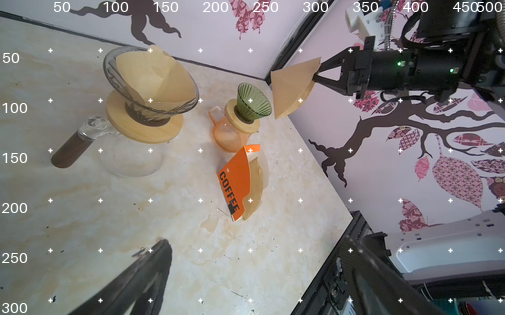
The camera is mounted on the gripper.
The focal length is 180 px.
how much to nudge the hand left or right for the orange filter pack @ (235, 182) left by 40 millimetres
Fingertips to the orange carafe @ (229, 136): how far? 377 millimetres
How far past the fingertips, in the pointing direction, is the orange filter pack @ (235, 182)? 251 millimetres
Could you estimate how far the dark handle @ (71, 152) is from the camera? 233 millimetres
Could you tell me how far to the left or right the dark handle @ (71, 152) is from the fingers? left by 243 millimetres
